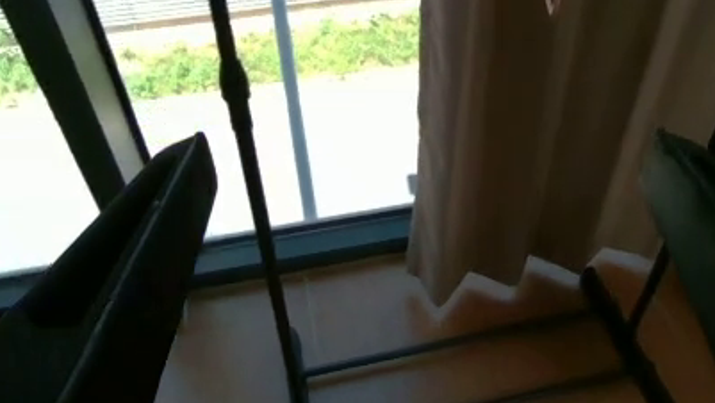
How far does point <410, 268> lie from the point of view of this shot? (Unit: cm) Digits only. 143.9
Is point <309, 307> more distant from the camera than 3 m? No
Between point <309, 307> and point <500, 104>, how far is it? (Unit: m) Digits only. 0.647
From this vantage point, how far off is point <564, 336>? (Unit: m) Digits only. 1.301
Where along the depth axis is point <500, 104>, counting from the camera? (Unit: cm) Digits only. 106.3
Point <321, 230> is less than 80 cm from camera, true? No
